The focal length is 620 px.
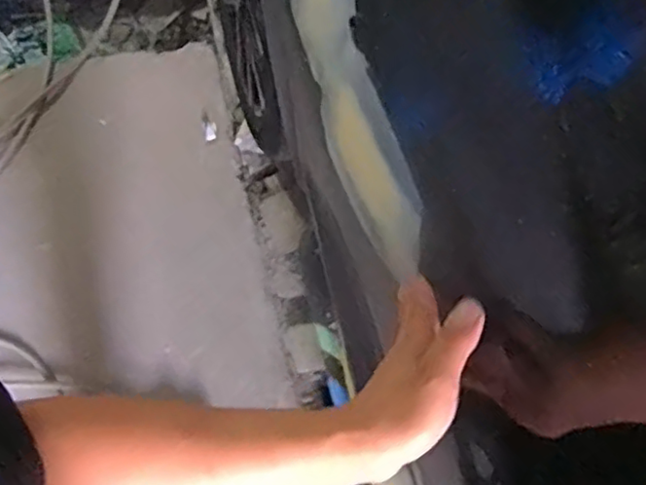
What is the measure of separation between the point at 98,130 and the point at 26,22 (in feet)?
1.930

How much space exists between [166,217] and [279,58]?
0.781 metres

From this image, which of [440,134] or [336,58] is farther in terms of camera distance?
[336,58]

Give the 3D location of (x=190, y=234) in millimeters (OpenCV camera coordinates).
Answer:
(-321, -20, 1478)

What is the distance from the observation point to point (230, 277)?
1441 millimetres

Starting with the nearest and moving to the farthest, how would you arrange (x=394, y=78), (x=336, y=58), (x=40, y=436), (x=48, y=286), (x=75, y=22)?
(x=40, y=436) < (x=394, y=78) < (x=336, y=58) < (x=48, y=286) < (x=75, y=22)

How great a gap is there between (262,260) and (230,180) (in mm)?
218

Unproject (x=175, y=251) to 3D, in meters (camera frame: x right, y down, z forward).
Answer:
(-0.354, 0.022, 1.462)

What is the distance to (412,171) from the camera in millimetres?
495

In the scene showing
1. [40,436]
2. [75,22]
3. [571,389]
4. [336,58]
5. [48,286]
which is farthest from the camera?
[75,22]

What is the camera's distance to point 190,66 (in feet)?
5.048

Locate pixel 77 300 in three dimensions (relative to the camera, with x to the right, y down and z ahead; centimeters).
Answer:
(-57.5, 13.5, 139.7)

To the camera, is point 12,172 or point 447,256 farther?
point 12,172

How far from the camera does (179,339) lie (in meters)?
1.382

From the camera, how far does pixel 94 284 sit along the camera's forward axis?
1413 millimetres

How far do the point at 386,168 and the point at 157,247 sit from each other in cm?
104.2

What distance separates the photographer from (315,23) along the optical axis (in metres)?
0.620

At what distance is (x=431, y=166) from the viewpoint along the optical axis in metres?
0.484

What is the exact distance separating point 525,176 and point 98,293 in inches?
46.62

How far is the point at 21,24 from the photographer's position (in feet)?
5.822

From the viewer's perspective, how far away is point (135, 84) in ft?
4.958

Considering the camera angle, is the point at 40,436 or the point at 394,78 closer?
the point at 40,436

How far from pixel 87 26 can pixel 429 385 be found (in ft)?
5.813
